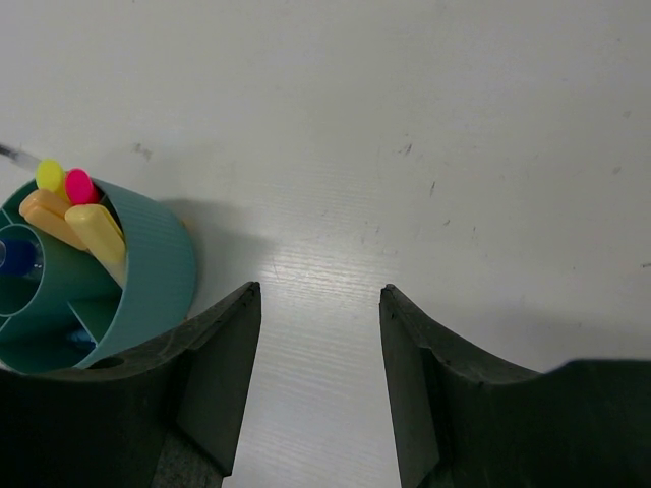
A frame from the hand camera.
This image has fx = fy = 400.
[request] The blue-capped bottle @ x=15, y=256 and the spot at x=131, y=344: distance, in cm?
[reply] 9
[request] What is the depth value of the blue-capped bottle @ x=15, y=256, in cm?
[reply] 25
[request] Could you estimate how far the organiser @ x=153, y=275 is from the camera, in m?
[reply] 0.28
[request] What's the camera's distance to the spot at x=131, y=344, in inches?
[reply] 11
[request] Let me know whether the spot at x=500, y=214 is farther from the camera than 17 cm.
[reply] yep
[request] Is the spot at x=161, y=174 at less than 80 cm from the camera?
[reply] yep
